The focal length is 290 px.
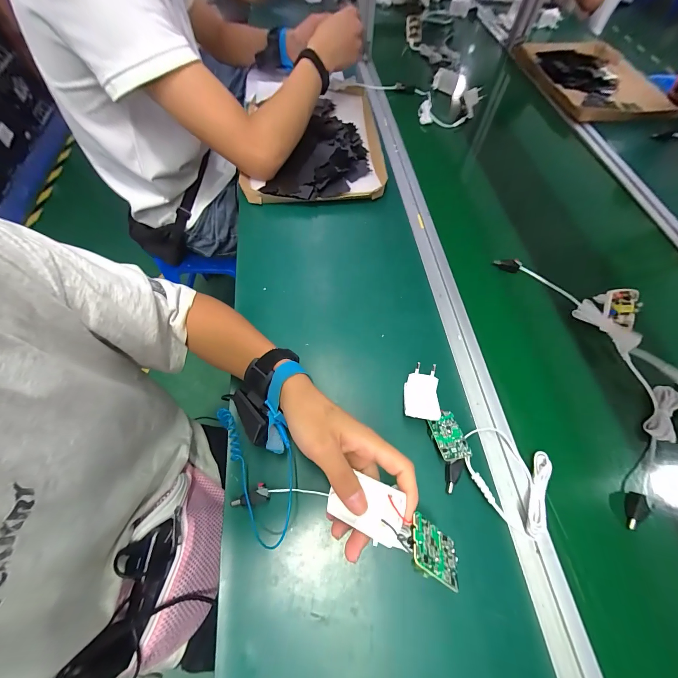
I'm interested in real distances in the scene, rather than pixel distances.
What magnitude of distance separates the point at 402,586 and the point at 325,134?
71.3 cm

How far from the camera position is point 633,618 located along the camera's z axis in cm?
64.8

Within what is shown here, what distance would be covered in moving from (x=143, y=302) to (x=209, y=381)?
879mm

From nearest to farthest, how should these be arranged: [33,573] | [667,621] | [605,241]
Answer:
1. [33,573]
2. [667,621]
3. [605,241]

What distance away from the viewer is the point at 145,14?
1.323ft

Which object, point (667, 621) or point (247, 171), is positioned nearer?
point (247, 171)

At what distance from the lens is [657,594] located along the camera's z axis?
0.643 metres

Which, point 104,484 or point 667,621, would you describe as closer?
point 104,484

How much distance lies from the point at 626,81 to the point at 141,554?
1438 millimetres

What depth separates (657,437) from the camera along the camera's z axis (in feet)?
1.161

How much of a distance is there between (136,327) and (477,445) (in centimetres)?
39.9

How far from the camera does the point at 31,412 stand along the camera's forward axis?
0.207 m

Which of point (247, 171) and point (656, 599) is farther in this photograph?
point (656, 599)

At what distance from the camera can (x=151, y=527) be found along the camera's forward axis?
1.082ft

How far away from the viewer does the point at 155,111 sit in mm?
588

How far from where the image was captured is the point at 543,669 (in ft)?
0.853

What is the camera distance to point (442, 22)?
105.2cm

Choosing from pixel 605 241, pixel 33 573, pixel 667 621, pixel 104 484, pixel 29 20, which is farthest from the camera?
pixel 605 241

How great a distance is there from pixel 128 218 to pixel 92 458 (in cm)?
67.8

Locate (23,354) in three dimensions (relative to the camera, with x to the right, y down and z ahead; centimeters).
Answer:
(-22.7, 1.1, 21.0)

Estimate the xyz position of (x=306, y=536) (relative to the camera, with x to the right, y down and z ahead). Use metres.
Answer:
(-0.034, 0.207, 0.306)

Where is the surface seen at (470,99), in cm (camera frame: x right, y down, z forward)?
(31.3, -57.0, 69.6)

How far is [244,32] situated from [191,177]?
1.267ft
